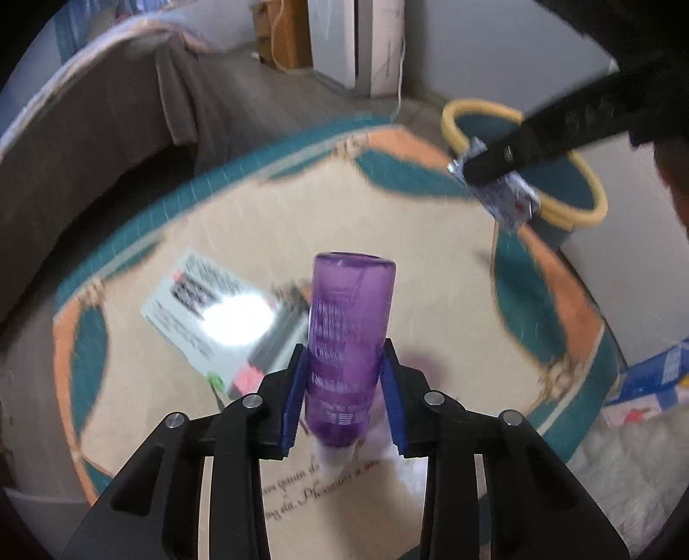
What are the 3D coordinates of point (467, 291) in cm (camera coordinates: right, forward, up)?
(9.0, 18.0, -0.5)

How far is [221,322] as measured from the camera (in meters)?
0.157

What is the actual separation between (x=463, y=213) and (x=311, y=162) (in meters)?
0.157

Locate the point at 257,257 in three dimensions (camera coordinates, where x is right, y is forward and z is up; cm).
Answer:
(-7.0, 20.4, 2.1)

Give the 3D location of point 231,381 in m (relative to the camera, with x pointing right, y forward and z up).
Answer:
(-0.068, 0.140, -0.058)

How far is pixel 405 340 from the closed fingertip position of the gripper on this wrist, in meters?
0.056

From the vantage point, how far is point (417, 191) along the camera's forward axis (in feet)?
0.749

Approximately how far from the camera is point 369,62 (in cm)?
71.3

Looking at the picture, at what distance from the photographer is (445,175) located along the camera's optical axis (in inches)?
9.35

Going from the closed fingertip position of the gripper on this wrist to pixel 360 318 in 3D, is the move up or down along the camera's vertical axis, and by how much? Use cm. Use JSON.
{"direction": "up", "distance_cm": 2.2}

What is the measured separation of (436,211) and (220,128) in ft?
2.232

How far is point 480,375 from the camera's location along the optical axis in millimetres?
152

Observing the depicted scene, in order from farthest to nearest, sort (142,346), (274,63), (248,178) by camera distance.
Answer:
1. (274,63)
2. (248,178)
3. (142,346)

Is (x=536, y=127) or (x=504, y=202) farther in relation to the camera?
(x=504, y=202)

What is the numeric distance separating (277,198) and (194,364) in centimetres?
15.9

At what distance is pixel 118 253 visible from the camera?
0.662 ft

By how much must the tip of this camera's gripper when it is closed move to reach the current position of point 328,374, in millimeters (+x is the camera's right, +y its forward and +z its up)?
(-6, -29, -1)

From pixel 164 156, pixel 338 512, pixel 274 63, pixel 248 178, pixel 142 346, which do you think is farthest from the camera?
pixel 274 63

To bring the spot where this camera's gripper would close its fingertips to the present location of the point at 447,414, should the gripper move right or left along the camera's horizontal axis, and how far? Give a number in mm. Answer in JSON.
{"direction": "right", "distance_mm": 31}

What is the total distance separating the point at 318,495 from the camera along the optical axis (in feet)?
0.399

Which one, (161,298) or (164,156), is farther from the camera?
(164,156)

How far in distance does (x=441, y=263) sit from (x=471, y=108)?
29.2cm

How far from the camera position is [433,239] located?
0.669 feet

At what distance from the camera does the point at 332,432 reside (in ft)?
0.344

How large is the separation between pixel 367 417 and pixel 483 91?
3.066ft

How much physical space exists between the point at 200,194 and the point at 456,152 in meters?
0.273

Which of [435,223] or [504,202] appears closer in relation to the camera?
[504,202]
